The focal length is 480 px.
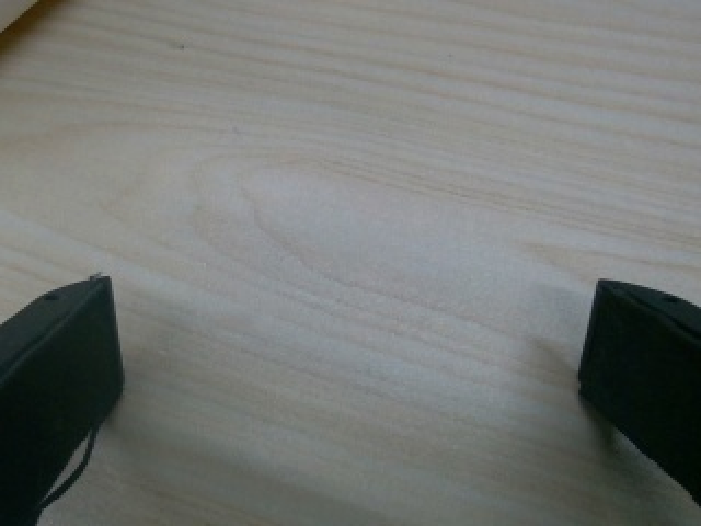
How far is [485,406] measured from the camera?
96 mm

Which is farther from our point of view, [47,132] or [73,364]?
[47,132]

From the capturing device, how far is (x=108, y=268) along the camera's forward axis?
0.337 feet

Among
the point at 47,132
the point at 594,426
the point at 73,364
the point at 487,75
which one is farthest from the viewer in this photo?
the point at 487,75

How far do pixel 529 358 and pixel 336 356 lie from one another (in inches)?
1.56

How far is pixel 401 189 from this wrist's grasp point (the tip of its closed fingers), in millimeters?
29

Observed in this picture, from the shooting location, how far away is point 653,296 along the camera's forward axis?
7.7cm

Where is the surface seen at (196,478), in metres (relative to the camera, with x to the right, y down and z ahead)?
(-0.028, 0.040, 0.085)

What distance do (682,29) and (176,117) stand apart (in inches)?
6.03

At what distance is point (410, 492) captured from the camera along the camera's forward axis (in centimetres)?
8.7

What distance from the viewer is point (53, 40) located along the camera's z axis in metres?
0.134

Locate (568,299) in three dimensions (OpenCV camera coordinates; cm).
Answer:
(4.7, 0.8, 10.8)

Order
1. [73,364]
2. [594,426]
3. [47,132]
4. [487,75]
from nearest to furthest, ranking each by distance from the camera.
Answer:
[73,364] → [594,426] → [47,132] → [487,75]

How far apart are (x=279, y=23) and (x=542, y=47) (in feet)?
0.259

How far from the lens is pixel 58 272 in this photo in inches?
3.99

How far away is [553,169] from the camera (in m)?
0.124

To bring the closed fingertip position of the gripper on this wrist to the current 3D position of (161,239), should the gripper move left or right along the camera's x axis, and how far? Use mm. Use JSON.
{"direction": "left", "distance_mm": 42}

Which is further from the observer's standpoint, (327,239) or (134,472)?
(327,239)

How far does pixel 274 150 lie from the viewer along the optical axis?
0.121m

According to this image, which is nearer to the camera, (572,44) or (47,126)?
(47,126)

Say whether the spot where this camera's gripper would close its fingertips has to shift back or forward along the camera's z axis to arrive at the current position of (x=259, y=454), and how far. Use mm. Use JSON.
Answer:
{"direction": "back", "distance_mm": 25}

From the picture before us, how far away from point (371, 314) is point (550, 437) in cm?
4.1

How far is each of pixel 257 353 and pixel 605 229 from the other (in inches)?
3.39

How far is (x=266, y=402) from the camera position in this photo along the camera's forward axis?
92mm

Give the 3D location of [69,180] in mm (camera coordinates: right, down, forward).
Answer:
(-70, -21, 112)

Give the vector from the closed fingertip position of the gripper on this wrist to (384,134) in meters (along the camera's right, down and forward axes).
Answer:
(0.011, -0.040, 0.013)

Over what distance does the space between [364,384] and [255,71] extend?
0.304ft
